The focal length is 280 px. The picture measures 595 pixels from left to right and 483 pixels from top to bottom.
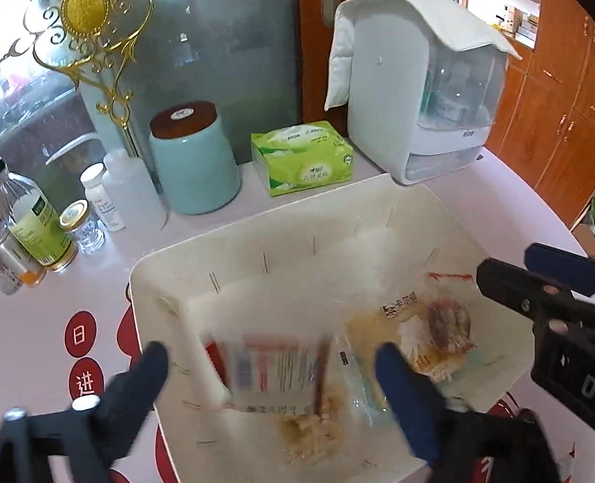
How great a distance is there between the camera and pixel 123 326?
0.870 feet

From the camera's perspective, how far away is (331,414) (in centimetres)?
20.6

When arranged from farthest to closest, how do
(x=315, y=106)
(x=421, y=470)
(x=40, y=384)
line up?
(x=315, y=106) > (x=40, y=384) > (x=421, y=470)

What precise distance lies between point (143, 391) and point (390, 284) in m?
0.280

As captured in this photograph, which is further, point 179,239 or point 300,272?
point 179,239

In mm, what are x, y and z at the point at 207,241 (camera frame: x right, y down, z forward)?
(-79, -1, 243)

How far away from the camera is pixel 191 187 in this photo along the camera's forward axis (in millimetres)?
335

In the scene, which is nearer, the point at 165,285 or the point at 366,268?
the point at 165,285

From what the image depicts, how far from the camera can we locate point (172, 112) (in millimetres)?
305

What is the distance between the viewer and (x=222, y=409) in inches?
8.51

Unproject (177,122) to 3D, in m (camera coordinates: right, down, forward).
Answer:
(-0.137, -0.145, 0.293)

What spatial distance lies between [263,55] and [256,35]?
0.127ft

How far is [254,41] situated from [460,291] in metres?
0.426

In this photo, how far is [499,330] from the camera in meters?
0.216

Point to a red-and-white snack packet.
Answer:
(270, 366)

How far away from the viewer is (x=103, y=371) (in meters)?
0.228

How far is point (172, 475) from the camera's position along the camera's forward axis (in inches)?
6.67

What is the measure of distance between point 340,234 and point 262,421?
0.216 m
